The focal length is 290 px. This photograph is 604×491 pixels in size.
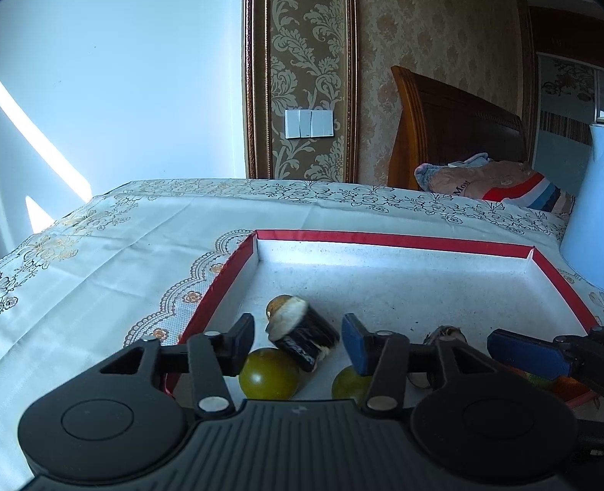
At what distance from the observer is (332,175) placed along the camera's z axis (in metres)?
0.980

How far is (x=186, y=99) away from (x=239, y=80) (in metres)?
0.156

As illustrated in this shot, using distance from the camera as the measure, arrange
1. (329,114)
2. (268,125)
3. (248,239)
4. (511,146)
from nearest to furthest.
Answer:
(248,239) → (268,125) → (329,114) → (511,146)

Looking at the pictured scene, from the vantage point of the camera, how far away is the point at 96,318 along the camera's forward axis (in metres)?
0.204

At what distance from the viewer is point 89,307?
21.5 centimetres

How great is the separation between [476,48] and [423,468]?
6.781 ft

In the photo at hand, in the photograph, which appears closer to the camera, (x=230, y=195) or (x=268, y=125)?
(x=230, y=195)

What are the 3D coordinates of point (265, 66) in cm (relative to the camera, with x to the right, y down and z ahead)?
(-10.2, -51.0, 69.7)

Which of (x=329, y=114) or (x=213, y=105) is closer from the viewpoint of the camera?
(x=213, y=105)

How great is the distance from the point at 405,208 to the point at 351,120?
0.618m

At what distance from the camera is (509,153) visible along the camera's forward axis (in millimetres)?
1635

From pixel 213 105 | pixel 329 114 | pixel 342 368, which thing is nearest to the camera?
pixel 342 368

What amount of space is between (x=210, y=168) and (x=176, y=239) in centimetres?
51.9

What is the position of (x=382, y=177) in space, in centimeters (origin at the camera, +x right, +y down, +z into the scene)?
(34.8, -29.4, 118.0)

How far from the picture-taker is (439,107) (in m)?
1.085

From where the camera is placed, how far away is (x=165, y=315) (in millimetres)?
217

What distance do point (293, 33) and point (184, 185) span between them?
1.895 feet

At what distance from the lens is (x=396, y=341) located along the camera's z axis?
92 mm

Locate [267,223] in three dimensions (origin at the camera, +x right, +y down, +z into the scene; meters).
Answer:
(-0.045, -0.029, 0.378)

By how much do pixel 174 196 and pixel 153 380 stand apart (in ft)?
1.537

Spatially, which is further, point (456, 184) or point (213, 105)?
point (456, 184)

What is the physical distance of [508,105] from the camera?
5.541 feet

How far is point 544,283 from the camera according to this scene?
224 millimetres
